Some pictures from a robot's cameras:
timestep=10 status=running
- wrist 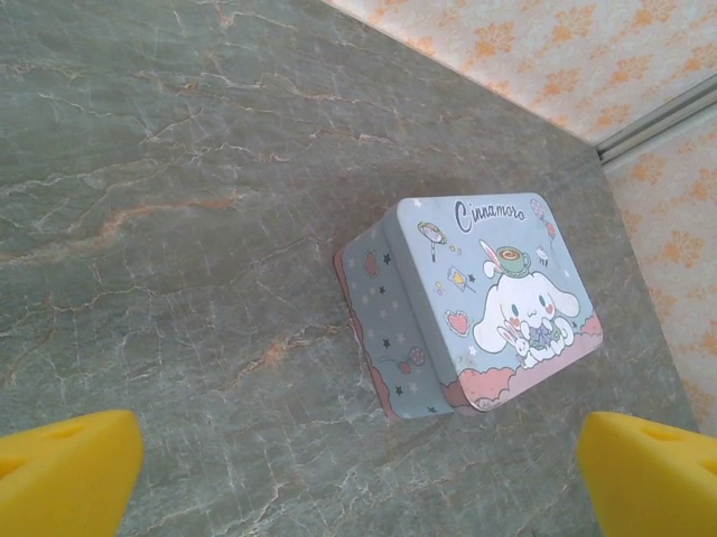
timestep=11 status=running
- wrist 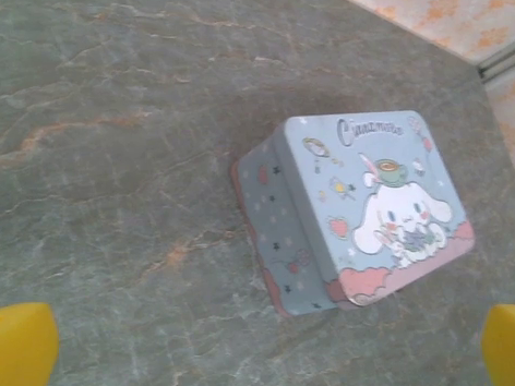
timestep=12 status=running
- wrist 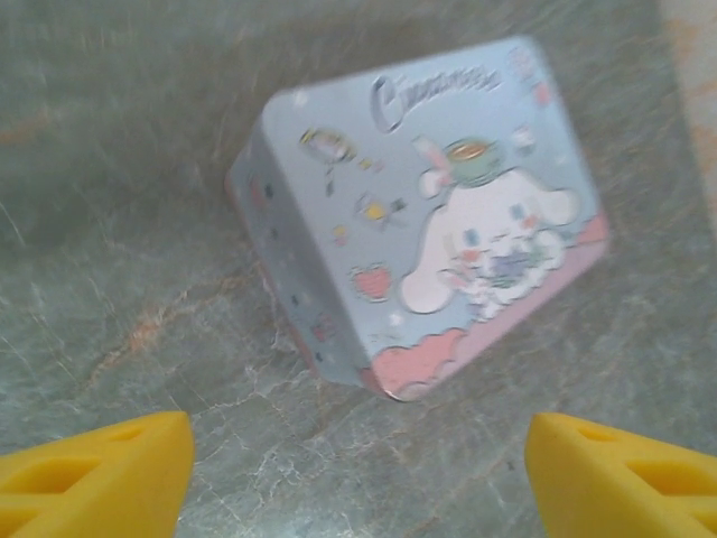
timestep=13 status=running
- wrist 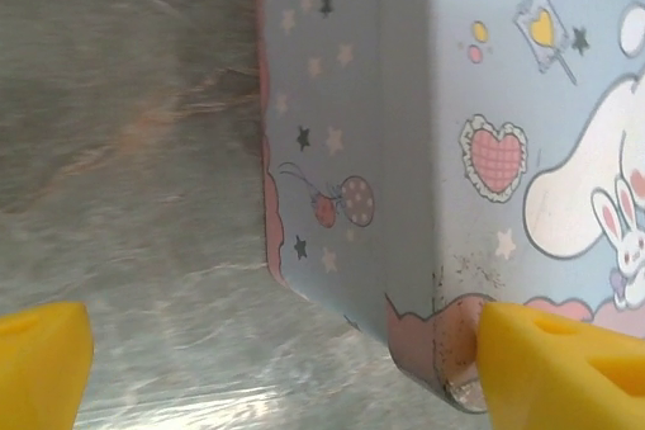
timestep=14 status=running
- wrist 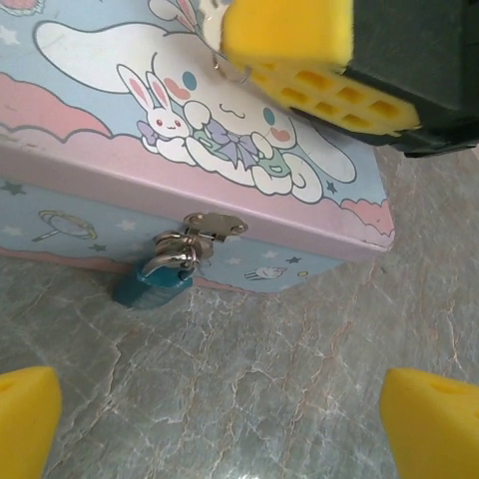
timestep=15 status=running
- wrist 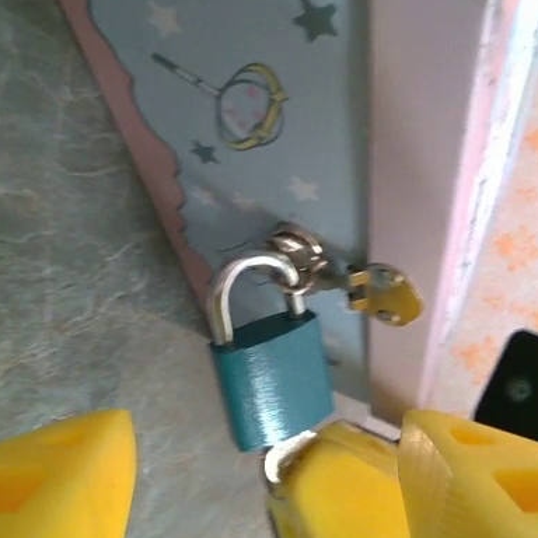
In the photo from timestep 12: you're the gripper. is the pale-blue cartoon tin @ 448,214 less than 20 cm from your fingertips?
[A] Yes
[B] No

[A] Yes

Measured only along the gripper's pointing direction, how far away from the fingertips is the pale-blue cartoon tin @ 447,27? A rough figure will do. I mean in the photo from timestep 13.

2 cm

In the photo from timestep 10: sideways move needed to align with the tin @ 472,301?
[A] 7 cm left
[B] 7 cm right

[B] 7 cm right

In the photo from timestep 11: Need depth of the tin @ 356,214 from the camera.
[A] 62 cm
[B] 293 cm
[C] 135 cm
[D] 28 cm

[D] 28 cm

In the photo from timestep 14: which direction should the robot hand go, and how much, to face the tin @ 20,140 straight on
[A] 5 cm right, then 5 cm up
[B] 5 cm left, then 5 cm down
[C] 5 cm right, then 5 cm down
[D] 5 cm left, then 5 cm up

[D] 5 cm left, then 5 cm up

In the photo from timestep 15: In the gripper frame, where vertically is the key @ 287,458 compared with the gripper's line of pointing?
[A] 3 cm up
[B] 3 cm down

[B] 3 cm down

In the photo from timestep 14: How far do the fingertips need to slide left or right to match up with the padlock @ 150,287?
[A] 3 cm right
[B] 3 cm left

[B] 3 cm left

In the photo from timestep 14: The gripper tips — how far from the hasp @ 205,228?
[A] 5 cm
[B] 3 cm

[A] 5 cm

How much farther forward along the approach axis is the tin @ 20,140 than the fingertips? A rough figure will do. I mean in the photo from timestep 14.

2 cm

